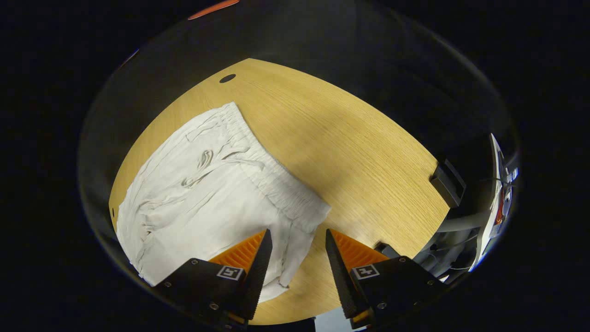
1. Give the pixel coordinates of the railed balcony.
Not in this picture.
2. Point to the stretchy waist, then give the depth in m.
(276, 184), 0.174 m
